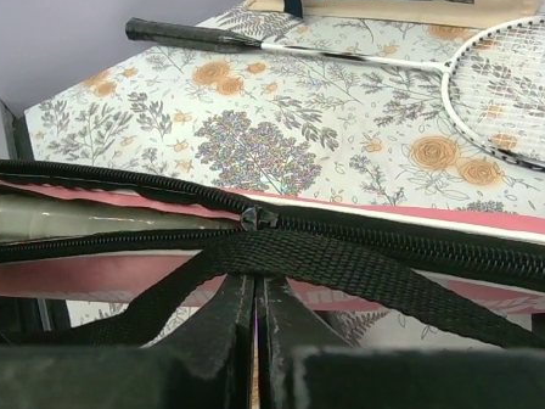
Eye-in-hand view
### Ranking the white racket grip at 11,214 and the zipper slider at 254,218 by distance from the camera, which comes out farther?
white racket grip

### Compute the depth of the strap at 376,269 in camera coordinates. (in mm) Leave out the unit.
122

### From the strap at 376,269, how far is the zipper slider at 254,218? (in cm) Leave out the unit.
4.0

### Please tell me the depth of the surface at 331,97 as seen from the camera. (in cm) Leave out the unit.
48.3

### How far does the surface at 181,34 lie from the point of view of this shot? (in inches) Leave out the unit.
23.4

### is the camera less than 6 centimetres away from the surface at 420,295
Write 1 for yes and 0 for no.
0

